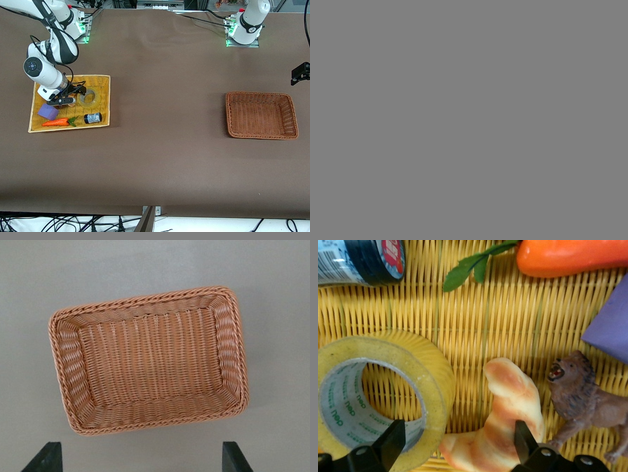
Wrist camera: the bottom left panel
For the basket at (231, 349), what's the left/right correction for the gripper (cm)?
For the basket at (231, 349): 14.5 cm right.
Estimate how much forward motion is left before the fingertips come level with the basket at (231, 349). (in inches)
13.8 in.
